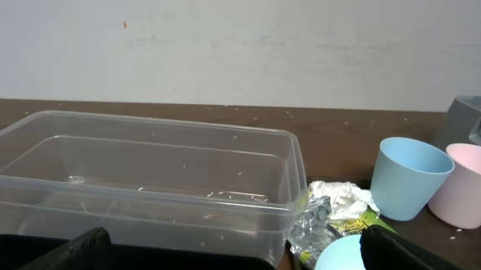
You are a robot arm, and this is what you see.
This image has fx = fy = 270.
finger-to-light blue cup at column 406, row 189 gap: 26.9 centimeters
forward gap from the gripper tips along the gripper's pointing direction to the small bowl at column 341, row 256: 9.5 centimeters
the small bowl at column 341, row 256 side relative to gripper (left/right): right
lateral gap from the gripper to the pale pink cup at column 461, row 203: 25.5 centimeters right
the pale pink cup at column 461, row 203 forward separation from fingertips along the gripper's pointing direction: 16.8 centimeters
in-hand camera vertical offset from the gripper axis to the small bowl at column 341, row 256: 11.7 centimeters down
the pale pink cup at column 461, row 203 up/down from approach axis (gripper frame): 11.6 centimeters down
